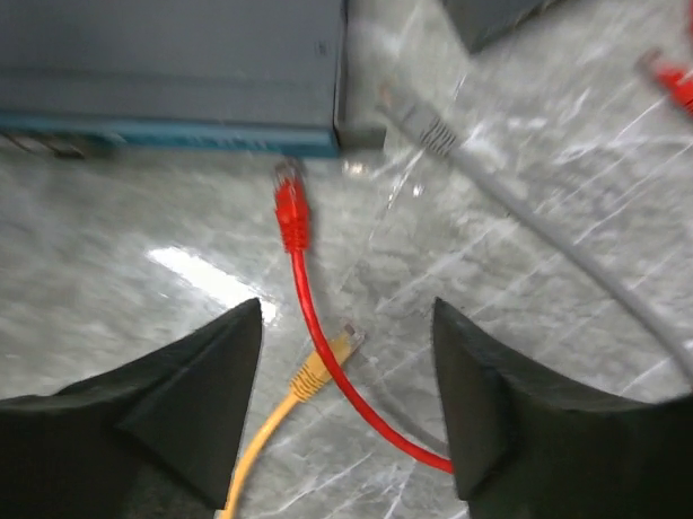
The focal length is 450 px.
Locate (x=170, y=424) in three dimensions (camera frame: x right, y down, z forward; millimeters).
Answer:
(-31, 30, 80)

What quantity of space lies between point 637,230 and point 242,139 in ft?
0.611

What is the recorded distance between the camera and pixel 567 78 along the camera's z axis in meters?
0.205

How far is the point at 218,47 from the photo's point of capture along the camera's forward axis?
0.170 meters

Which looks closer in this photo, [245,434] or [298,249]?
[298,249]

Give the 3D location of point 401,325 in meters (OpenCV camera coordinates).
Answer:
(0.027, 0.032, 0.216)

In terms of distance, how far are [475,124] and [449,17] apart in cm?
5.1

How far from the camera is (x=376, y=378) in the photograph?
0.218 metres

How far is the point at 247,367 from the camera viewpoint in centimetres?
13.0

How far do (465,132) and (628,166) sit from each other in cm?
7.9

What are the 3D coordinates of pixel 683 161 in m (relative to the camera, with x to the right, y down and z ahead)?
(0.161, -0.047, 0.204)

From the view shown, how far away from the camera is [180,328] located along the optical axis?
0.222 metres

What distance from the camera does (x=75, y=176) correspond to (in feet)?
0.723

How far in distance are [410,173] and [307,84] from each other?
67mm

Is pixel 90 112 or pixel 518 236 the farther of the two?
pixel 518 236

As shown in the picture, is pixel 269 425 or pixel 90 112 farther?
pixel 269 425

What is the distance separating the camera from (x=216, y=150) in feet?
0.708

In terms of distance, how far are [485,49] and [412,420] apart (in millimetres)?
182

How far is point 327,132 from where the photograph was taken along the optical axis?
0.557 ft

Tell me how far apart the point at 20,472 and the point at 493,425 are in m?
0.067

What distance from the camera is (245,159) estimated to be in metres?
0.215
